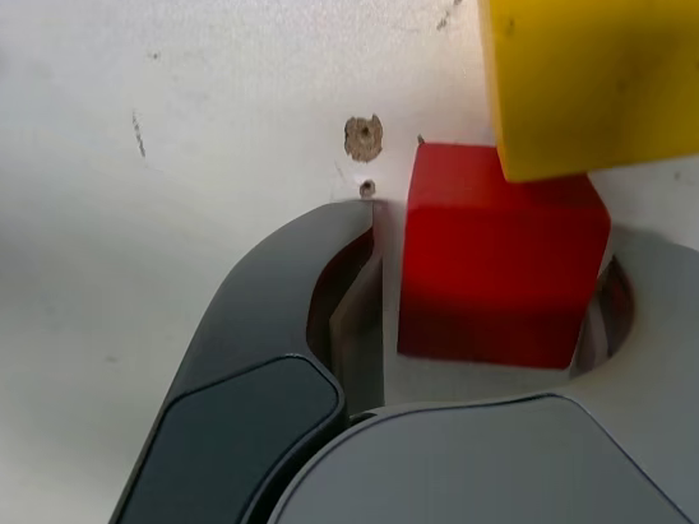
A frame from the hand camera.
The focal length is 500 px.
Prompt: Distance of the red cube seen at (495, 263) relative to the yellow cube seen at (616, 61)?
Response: around 4.1 centimetres

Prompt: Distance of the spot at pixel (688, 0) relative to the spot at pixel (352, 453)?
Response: around 8.1 centimetres

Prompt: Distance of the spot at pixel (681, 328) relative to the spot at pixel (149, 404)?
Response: around 19.2 centimetres

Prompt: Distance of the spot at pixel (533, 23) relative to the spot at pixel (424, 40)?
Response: around 4.5 centimetres

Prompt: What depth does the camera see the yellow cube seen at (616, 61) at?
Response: around 7.8 centimetres

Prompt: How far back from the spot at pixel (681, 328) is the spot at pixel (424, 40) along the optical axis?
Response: around 4.6 centimetres

